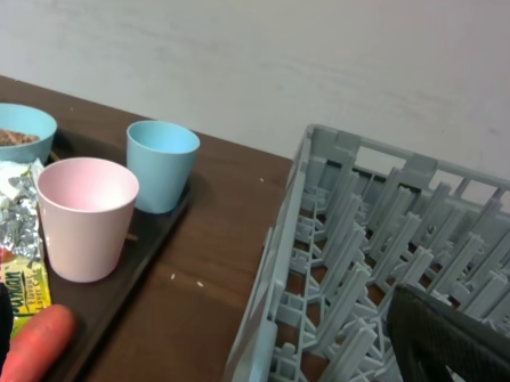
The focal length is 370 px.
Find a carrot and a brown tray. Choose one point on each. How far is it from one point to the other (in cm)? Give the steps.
Carrot: pixel (39, 342), depth ≈ 22.9 cm
Brown tray: pixel (95, 300), depth ≈ 29.5 cm
Gap across the image ≈ 1.7 cm
Depth gap = 29.5 - 22.9 = 6.6 cm
Distance = √(gap across the image² + depth gap²) = √(1.7² + 6.6²) = 6.8 cm
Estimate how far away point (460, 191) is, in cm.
45.9
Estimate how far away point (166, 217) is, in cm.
40.8
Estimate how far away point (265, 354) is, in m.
0.17
